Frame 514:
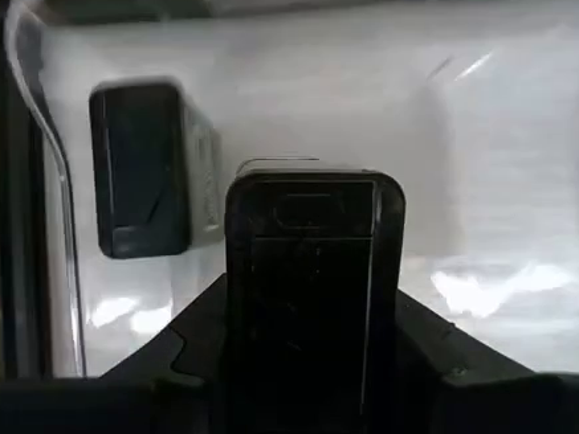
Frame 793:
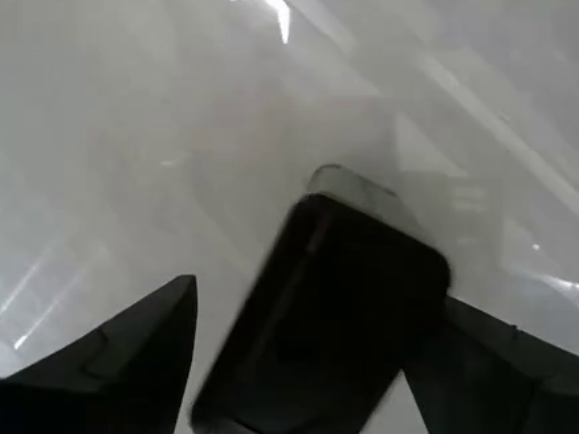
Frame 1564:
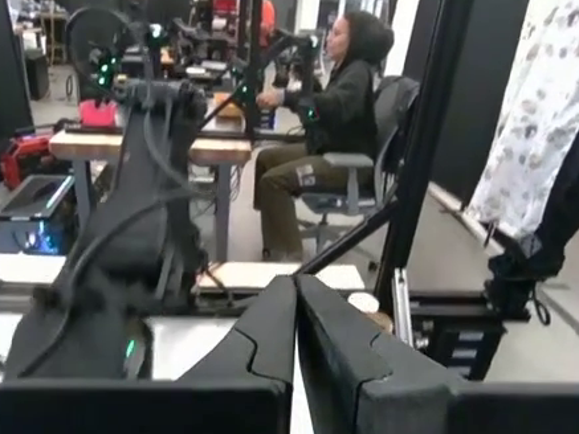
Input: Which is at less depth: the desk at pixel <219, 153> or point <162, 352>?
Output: point <162, 352>
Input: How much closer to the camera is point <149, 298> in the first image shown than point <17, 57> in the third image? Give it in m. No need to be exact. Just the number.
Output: 2.78
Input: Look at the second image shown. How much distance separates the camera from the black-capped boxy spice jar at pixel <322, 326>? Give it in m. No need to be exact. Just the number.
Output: 0.09
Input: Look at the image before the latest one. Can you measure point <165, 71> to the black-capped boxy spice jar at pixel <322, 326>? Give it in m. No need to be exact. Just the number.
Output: 0.11
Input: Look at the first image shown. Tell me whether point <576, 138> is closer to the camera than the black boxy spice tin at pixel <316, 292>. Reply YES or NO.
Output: NO
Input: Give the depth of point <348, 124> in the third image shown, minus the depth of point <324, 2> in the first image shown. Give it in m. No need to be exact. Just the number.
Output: 1.79
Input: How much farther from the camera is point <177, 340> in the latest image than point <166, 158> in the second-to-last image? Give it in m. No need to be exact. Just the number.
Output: 0.52
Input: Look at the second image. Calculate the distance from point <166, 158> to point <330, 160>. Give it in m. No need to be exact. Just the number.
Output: 0.06
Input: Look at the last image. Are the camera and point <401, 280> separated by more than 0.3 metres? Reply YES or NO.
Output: YES
